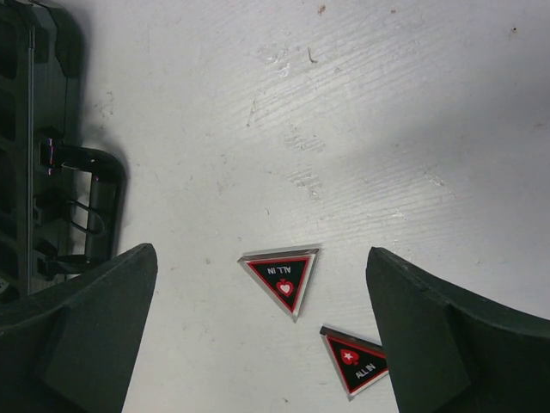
Q: Need the farther of the spot at (431, 375) and the spot at (436, 262) from the camera.
A: Ranking the spot at (431, 375) and the spot at (436, 262) by depth, the farther comes out as the spot at (436, 262).
Q: The spot at (119, 211) or the spot at (483, 343), farther from camera?
A: Of the pair the spot at (119, 211) and the spot at (483, 343), the one farther out is the spot at (119, 211).
Q: please estimate depth for the spot at (319, 262)
I need it in millimetres.
A: Seen from the camera, the spot at (319, 262) lies at a depth of 294 mm.
Q: For this image, determine the depth of the spot at (201, 391). I need it in millimetres.
A: Relative to the camera, the spot at (201, 391) sits at a depth of 407 mm.
Q: Could you estimate how far the spot at (339, 275) is from the camera? I need it in millimetres.
A: From where the picture was taken, the spot at (339, 275) is about 291 mm away.
Q: How far do you reckon the spot at (431, 375) is from the spot at (119, 211)? I need it in millimetres.
A: A straight line from the spot at (431, 375) to the spot at (119, 211) would be 329 mm long.
